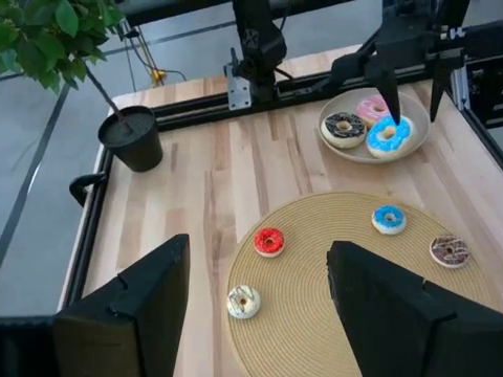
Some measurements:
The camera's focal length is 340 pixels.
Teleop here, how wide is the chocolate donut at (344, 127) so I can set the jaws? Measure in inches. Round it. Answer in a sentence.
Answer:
Edge to edge, the chocolate donut at (344, 127) spans 3 inches.
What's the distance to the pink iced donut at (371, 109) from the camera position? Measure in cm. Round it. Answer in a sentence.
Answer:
Seen from the camera, the pink iced donut at (371, 109) lies at a depth of 65 centimeters.
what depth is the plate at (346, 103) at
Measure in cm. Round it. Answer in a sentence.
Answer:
From the viewpoint of this photo, the plate at (346, 103) is 69 centimeters away.
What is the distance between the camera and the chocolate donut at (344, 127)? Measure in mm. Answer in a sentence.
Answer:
In this image, the depth of the chocolate donut at (344, 127) is roughly 639 millimeters.
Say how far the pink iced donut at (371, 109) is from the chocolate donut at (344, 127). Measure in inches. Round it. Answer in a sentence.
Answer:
The distance separating the pink iced donut at (371, 109) and the chocolate donut at (344, 127) is roughly 3 inches.
